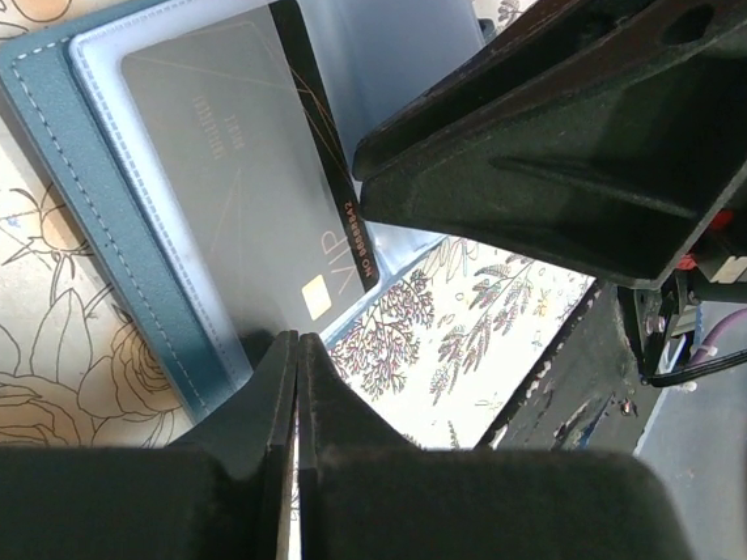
* **the thin credit card seen at column 225, row 88 actual length (centimeters):** 8
* **depth of the thin credit card seen at column 225, row 88 (centimeters):** 13
